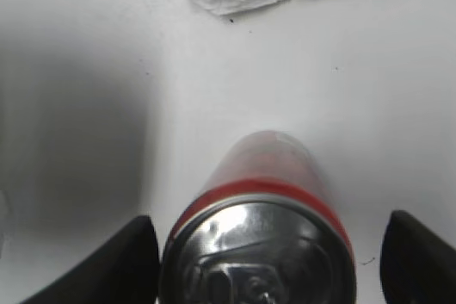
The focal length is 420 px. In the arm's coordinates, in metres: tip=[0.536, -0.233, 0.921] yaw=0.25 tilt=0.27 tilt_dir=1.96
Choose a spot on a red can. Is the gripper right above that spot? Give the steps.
Red can: at (256, 288)
Where the gripper would land: (273, 249)
Offset right in the image: about -0.004 m
Offset up in the image: about -0.007 m
Image right, in the arm's axes = (cos(yaw), sin(yaw)) = (cos(0.25), sin(0.25)) = (0.969, 0.247)
Image up, in the arm's axes = (-sin(yaw), cos(yaw)) = (-0.247, 0.969)
Move = offset right * image right + offset up * image up = -0.004 * (0.969, 0.247) + (-0.007) * (-0.247, 0.969) = (-0.002, -0.008) m
New position = tip + move = (0.536, -0.233) + (-0.002, -0.008) = (0.534, -0.241) m
Distance to move = sqrt((-0.002)^2 + (-0.008)^2) = 0.008 m
Lined up (within 0.02 m)? 0.008 < 0.02, so yes
